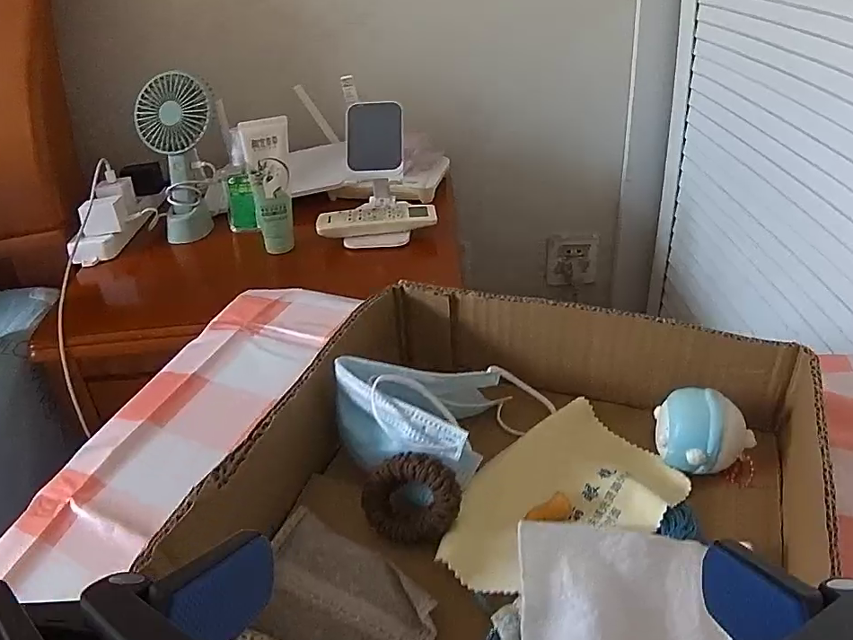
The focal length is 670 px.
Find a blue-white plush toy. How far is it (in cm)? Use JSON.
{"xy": [697, 430], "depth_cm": 32.8}
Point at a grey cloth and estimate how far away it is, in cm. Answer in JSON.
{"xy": [342, 596], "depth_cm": 27.2}
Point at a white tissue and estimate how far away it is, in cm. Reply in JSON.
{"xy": [620, 623], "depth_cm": 25.1}
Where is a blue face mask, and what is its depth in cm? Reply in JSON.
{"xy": [396, 416], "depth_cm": 31.2}
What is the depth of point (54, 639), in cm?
7.1
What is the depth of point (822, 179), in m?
0.57
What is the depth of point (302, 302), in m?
0.53
